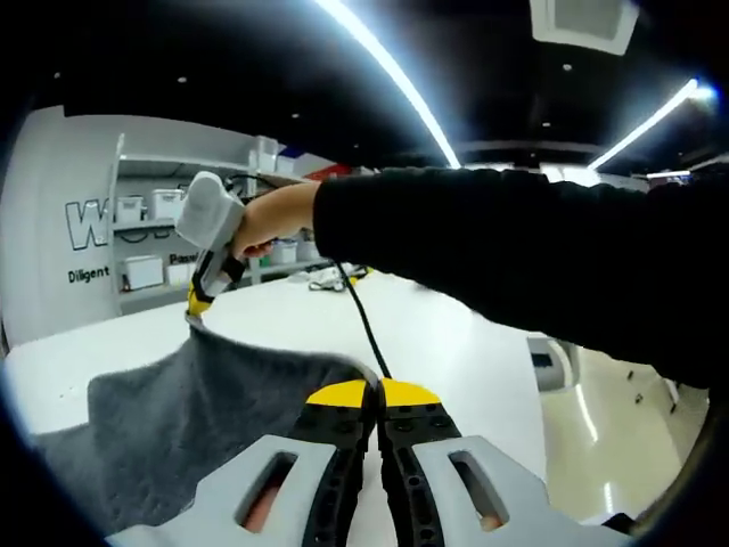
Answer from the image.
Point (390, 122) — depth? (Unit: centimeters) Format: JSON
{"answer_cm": 324}

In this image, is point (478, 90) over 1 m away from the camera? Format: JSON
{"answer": true}

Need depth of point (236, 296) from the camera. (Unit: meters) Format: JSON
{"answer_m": 0.88}

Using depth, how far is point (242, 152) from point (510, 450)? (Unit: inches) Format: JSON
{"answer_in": 145}

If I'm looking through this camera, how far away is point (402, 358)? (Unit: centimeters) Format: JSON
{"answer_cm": 38}

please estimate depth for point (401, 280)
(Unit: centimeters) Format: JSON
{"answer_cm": 106}

